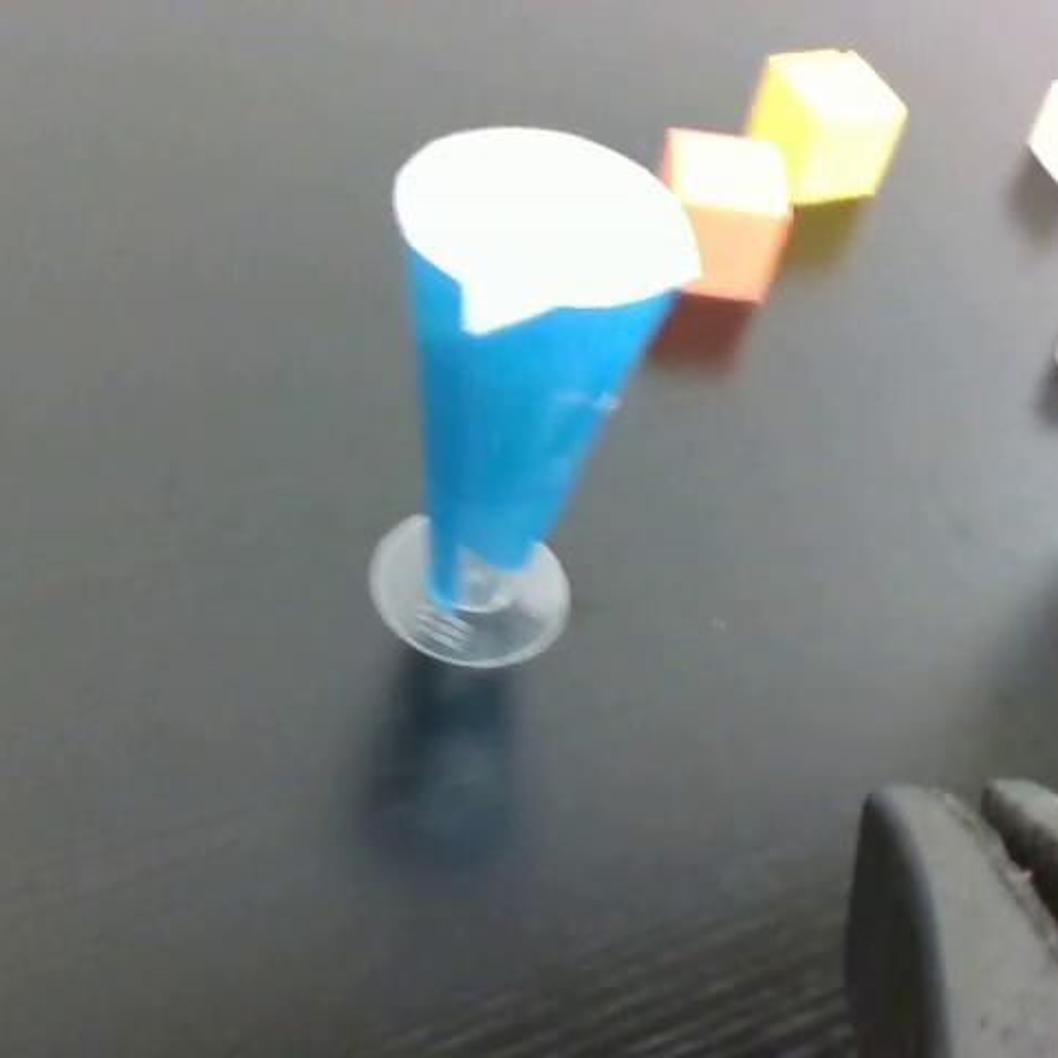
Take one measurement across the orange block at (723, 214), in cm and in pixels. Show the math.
Real size ~ 5.1 cm
Opposite edges: (713, 295), (734, 138)
Size in pixels = sqrt((734 - 713)**2 + (295 - 138)**2) = 158 px
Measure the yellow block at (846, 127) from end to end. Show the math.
Real size ~ 5.6 cm
Opposite edges: (746, 127), (902, 127)
Size in pixels = 902 - 746 = 156 px
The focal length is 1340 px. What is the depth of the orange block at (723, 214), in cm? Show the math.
Distance from the camera = focal length * real size / size in pixels = 1340 * 5.1 / 158 = 43.3 cm
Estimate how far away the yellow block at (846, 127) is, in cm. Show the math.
Distance from the camera = focal length * real size / size in pixels = 1340 * 5.6 / 156 = 48.1 cm
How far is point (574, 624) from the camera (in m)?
0.356
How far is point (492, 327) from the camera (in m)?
0.250
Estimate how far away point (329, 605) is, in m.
0.350
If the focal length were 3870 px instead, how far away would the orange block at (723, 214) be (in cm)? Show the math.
Distance from the camera = focal length * real size / size in pixels = 3870 * 5.1 / 158 = 124.9 cm
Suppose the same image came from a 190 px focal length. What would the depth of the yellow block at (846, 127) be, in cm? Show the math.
Distance from the camera = focal length * real size / size in pixels = 190 * 5.6 / 156 = 6.8 cm
